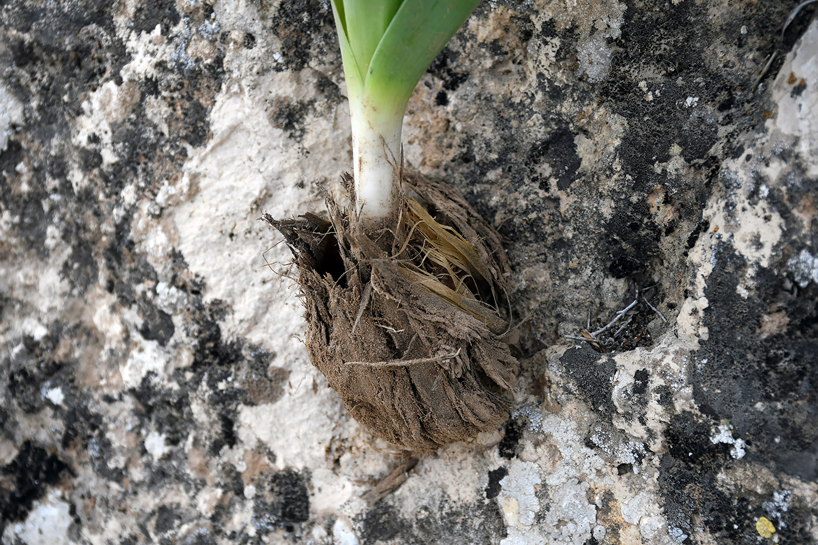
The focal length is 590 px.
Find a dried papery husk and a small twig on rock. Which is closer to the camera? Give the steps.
Dried papery husk: at (410, 318), depth ≈ 13.6 cm
Small twig on rock: at (391, 479), depth ≈ 16.3 cm
Comparison: 13.6 < 16.3
Closer to the camera: dried papery husk
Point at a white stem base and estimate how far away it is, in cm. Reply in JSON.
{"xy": [376, 169], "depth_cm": 13.5}
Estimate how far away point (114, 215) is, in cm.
17.3
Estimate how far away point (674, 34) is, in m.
0.137
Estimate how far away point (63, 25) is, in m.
0.169
